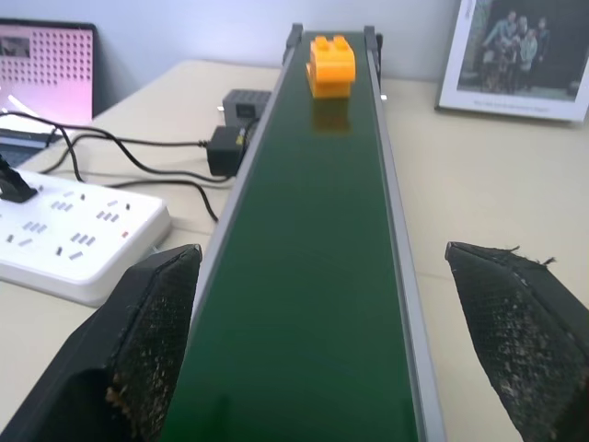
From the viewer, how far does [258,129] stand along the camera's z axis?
295 mm

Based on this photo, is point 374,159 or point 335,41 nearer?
point 374,159

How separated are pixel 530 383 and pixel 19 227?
1.002ft

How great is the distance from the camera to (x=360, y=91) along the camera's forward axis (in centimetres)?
35.1

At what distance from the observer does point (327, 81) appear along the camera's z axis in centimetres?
33.2

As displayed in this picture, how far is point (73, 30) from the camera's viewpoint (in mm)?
668

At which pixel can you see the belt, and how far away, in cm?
(308, 239), 19.0 cm

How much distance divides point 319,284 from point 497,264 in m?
0.097

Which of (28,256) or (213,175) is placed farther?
(213,175)

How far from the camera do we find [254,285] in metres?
0.166

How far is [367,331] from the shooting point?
0.482 feet

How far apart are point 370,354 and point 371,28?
0.517 meters

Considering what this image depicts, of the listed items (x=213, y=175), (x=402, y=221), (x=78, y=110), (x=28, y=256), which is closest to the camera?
(x=402, y=221)

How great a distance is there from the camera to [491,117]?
0.481 m

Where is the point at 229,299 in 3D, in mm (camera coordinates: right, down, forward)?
(-28, 34, 159)

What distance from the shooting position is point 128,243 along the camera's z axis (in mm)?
247

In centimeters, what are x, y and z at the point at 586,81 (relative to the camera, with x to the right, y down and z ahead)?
(35.0, -16.8, 42.8)
